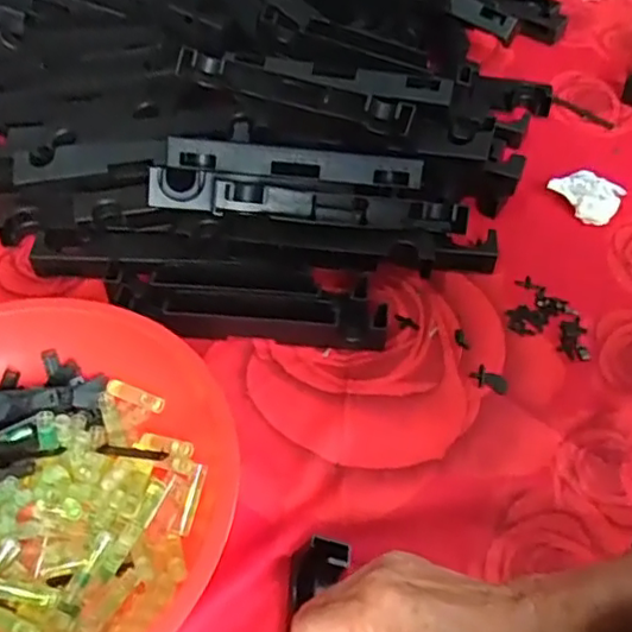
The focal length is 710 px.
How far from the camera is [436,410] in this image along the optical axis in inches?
19.25

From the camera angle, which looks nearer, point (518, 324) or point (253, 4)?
point (518, 324)

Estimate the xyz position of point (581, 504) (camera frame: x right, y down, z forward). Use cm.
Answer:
(16.8, 11.9, 44.7)

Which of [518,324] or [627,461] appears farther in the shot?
[518,324]

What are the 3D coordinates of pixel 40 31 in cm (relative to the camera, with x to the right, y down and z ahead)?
(-26.2, -27.1, 67.1)

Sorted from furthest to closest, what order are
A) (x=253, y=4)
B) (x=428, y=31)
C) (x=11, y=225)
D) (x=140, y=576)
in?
(x=428, y=31)
(x=253, y=4)
(x=11, y=225)
(x=140, y=576)

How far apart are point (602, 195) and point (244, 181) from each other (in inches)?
12.47

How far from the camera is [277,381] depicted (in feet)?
1.66

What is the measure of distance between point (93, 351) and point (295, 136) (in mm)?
243

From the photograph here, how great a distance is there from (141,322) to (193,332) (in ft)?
0.25

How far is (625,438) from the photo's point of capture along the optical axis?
1.599 feet

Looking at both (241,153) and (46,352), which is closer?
(46,352)

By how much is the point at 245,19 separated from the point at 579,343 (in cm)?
42.4

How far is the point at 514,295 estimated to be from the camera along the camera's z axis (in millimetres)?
569

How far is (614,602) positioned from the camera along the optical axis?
32.5 cm

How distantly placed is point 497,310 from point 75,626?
1.196 feet

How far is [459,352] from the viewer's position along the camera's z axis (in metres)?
0.53

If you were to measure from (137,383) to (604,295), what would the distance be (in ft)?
1.23

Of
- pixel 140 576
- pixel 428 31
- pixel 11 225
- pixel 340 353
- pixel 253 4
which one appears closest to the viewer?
pixel 140 576

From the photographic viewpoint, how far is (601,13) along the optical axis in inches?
33.11

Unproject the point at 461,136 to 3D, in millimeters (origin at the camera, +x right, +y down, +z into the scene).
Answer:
(125, -155, 605)

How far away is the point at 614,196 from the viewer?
62.0 cm

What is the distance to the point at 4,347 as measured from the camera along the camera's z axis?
0.46 meters
